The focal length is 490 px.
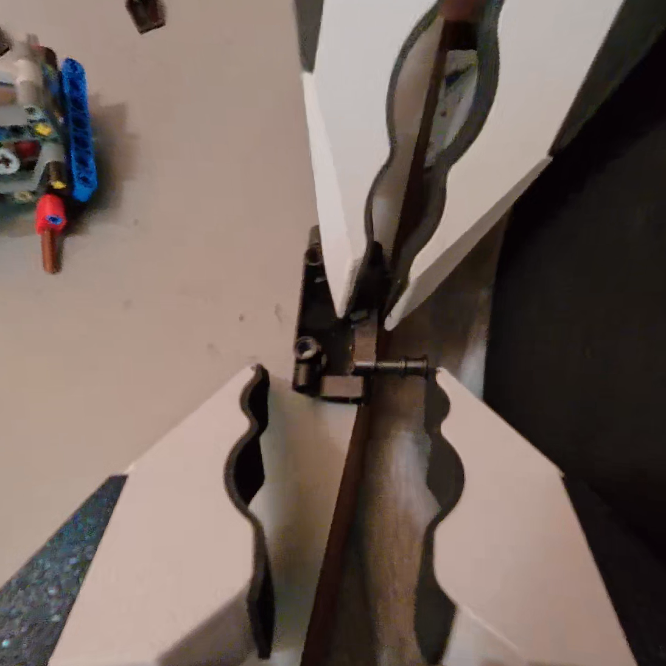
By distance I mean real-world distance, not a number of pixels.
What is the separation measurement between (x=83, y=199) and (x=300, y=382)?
0.113m

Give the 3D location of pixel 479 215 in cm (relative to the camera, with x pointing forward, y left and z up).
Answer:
(13.7, -3.9, 2.9)

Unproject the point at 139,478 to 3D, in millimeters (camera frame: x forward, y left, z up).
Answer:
(90, 36, -28)

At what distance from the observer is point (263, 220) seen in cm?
19.2

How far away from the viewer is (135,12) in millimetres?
251

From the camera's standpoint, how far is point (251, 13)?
24.7cm

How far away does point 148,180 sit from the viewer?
0.208m

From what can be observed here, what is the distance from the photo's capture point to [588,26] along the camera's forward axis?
122 millimetres

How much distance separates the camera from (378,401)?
160mm

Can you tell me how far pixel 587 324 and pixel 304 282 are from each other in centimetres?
8.6

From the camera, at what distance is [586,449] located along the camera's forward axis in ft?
0.379

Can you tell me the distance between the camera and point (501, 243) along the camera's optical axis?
181 mm

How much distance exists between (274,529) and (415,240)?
0.093 m

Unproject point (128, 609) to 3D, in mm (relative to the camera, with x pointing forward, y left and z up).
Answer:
(63, 29, -39)

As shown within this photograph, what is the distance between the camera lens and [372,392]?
0.160m
